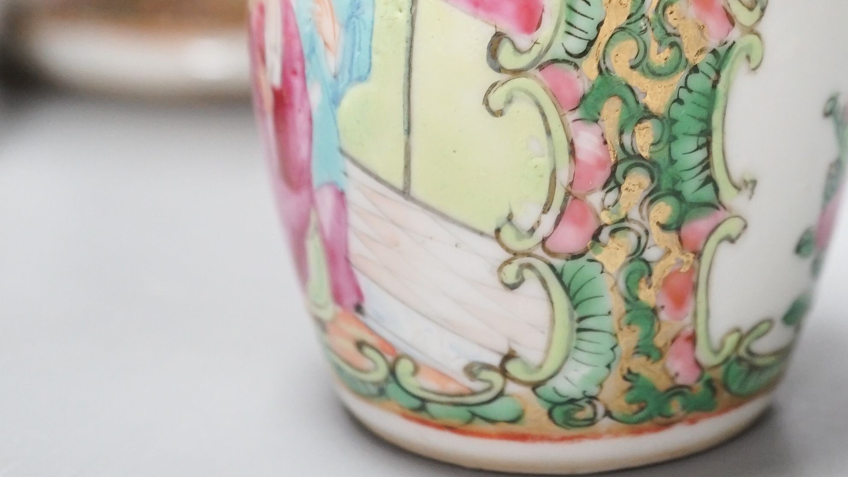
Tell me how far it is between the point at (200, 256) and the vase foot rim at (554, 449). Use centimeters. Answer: 9.1 cm.
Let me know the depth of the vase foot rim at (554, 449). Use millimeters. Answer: 338 mm.
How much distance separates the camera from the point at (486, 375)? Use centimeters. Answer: 33.5 cm.
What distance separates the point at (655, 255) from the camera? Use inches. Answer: 13.0 in.
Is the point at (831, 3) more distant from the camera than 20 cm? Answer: Yes.
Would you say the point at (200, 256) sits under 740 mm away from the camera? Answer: Yes.
